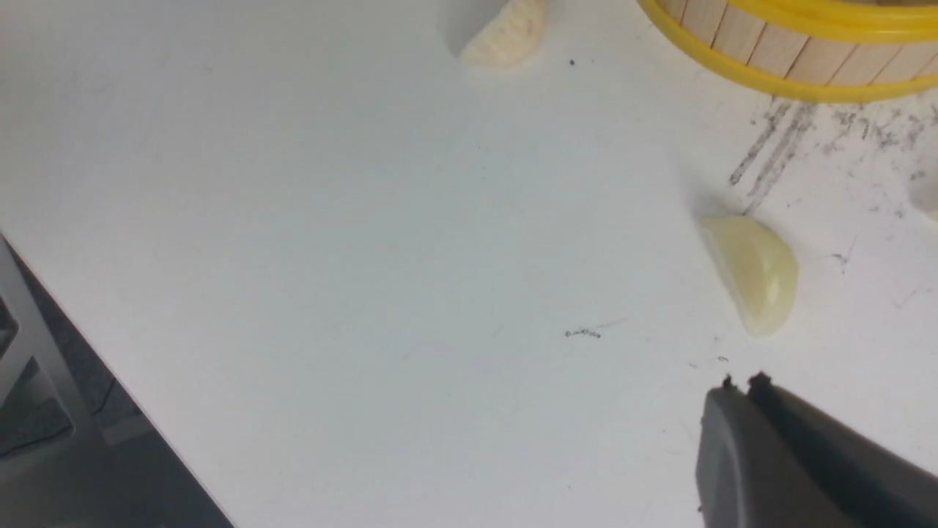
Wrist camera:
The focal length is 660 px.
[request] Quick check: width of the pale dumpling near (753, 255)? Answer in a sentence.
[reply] That'd be about 32 mm.
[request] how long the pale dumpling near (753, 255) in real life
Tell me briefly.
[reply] 53 mm end to end.
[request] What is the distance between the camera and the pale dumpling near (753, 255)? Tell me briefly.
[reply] Looks like 289 mm.
